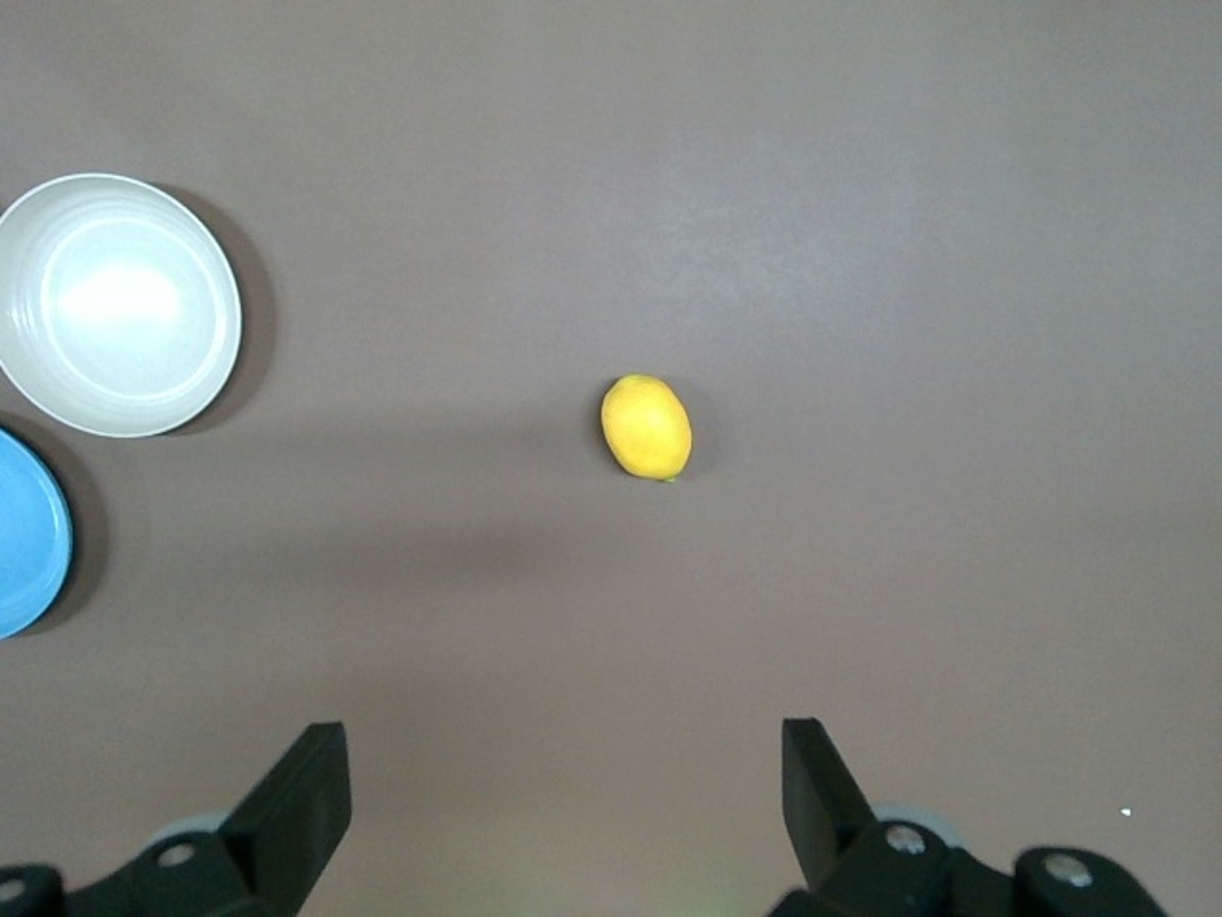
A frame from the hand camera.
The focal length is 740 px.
The estimated width of the lemon is 64 millimeters.
